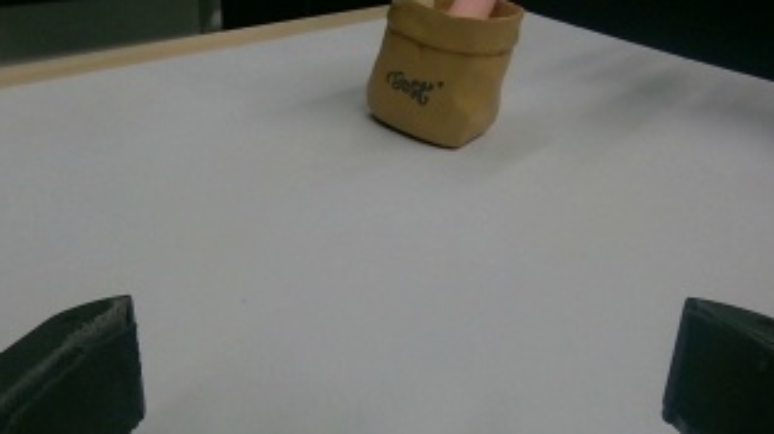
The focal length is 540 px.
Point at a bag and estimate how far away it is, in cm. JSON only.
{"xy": [432, 88], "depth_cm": 31.3}
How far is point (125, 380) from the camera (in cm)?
8.1
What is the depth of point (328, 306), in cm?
21.2
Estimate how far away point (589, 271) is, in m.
0.25
